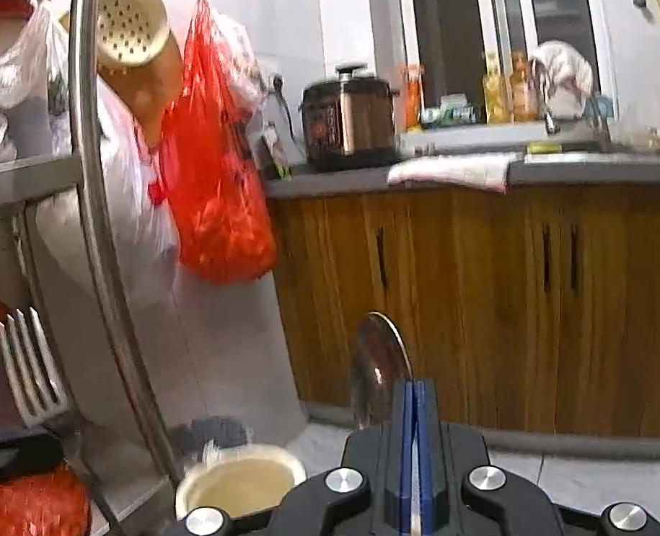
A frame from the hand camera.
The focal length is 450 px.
Is the spoon @ <377, 368> or is the surface at <506, 437> the farther one from the camera?
[a] the spoon @ <377, 368>
[b] the surface at <506, 437>
Answer: b
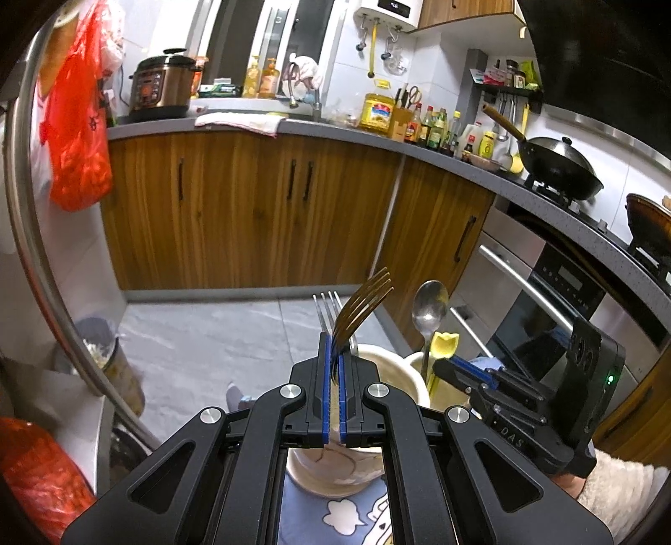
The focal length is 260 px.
Is the gold fork @ <357, 319> or is the surface at <388, 124> the farther one from the camera?
[a] the surface at <388, 124>
[b] the gold fork @ <357, 319>
Answer: a
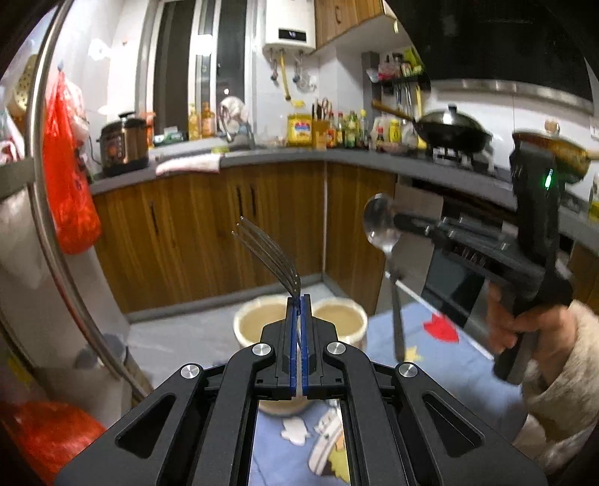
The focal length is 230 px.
Is the surface at <426, 100> or is the surface at <289, 50> the farther one from the camera?
[a] the surface at <426, 100>
[b] the surface at <289, 50>
Answer: b
